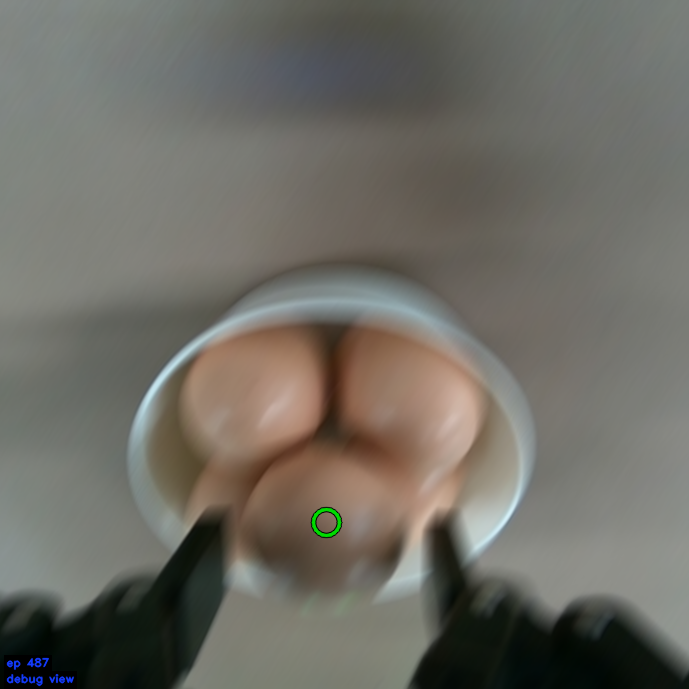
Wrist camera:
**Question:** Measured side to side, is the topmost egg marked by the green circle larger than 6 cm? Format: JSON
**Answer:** {"estimate": false}

